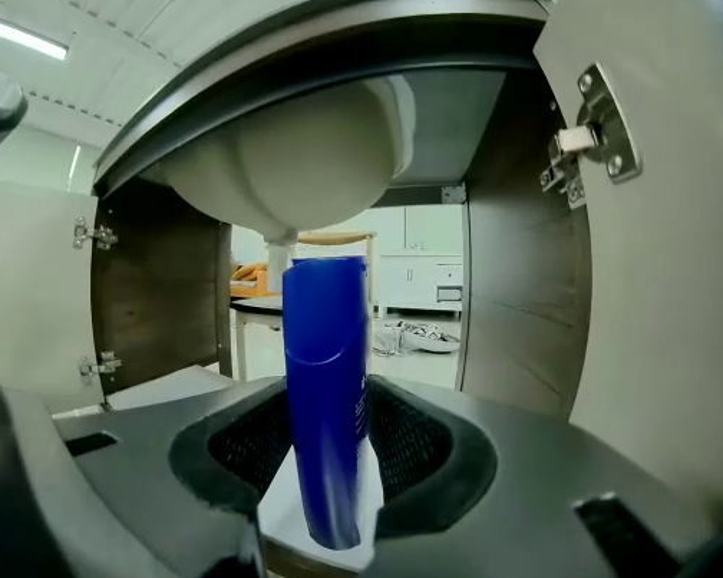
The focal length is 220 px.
From the lens, the blue bottle near (326, 339) is about 3.2in away.
Comparing how far the spot at (449, 88) and the spot at (439, 155) are from the camera, the farther is the spot at (439, 155).
Along the camera's viewing axis, the spot at (517, 365) is 8.3in out.
